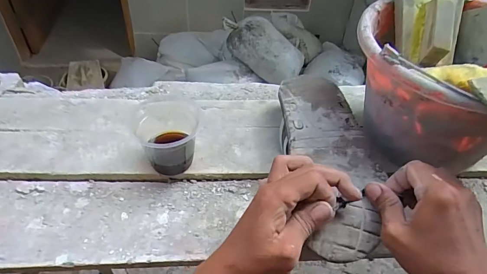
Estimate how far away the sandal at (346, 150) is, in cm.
42.8
